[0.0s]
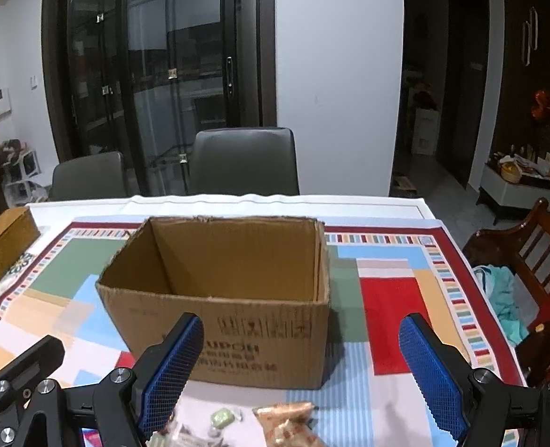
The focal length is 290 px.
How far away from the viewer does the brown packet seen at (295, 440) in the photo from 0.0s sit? Approximately 22 cm
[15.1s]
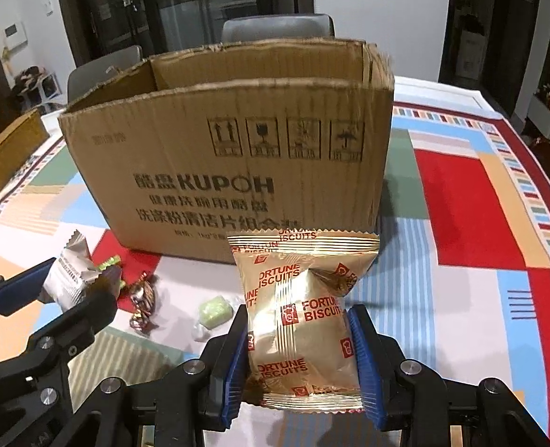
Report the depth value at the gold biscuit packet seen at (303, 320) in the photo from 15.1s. Approximately 9 cm
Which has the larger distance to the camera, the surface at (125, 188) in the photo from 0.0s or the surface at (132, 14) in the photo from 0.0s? The surface at (132, 14) in the photo from 0.0s
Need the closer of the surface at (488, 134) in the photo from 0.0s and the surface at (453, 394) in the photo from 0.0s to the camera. The surface at (453, 394) in the photo from 0.0s
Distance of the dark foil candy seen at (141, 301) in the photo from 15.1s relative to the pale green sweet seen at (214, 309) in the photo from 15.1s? Approximately 6 cm
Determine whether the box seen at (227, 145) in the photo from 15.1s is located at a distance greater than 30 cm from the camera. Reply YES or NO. NO
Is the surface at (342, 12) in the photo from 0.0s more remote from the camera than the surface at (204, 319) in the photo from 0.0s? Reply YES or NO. YES
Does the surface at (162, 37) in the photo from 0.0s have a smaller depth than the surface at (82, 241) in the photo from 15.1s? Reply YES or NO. NO
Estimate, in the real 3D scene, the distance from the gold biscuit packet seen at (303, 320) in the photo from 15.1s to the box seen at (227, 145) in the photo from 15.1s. Approximately 10 cm
